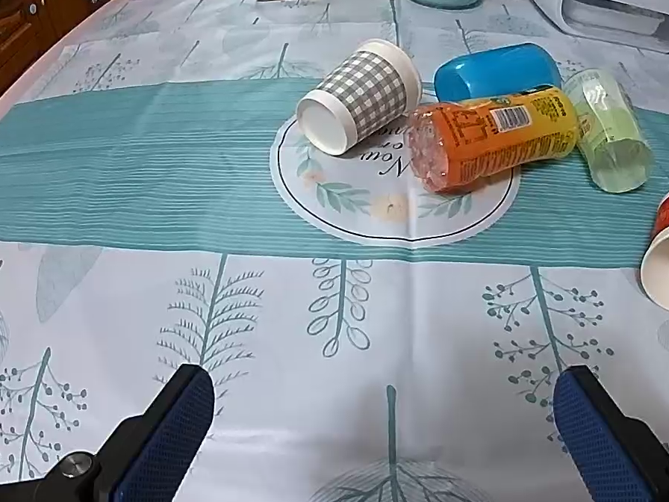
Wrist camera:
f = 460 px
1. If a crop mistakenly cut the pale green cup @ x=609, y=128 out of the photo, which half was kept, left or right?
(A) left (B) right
(A) left
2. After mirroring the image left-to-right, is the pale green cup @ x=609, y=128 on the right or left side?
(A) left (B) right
(A) left
